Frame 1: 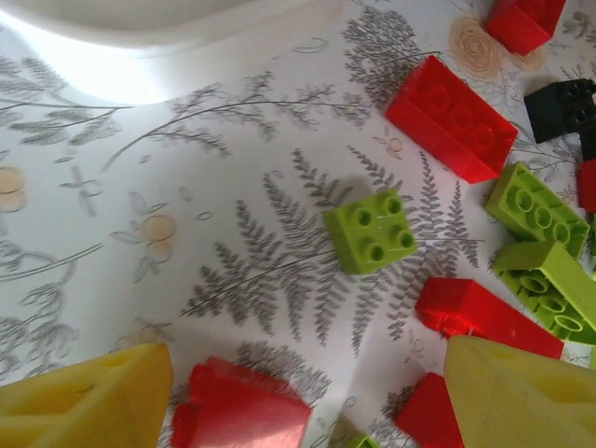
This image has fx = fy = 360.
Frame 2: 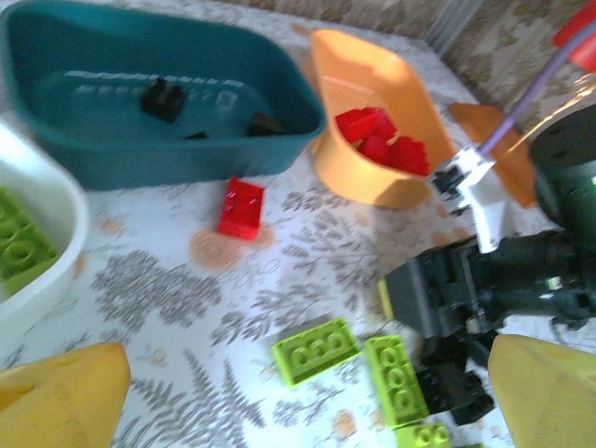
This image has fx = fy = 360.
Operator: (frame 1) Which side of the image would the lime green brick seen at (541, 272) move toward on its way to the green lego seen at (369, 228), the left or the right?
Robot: Left.
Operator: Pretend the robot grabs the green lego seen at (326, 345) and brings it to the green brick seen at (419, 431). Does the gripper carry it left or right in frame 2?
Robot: Right.
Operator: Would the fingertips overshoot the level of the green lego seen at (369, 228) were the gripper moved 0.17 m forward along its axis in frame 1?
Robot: Yep.
